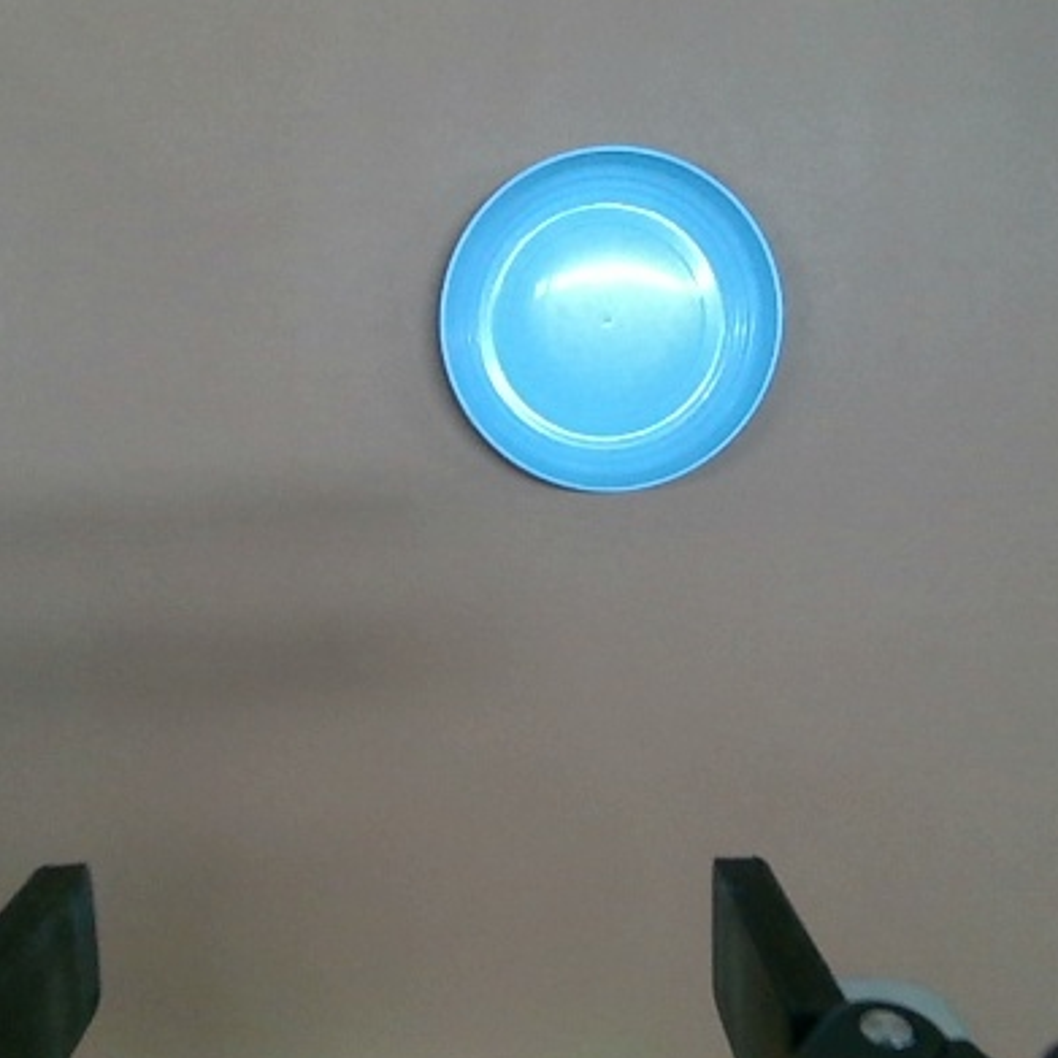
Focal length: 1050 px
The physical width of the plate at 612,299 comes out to 19.4 cm.
